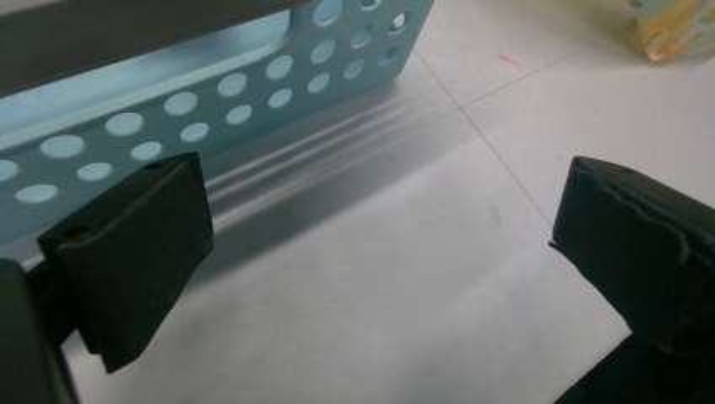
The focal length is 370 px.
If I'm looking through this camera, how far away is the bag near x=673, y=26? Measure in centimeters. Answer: 17.5
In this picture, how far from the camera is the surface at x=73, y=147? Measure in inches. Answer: 3.8
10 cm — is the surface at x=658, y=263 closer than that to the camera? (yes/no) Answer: yes
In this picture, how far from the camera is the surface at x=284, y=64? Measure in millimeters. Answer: 110
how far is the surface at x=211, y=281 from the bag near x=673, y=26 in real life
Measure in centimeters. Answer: 23.5
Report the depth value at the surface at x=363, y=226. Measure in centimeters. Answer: 13.5
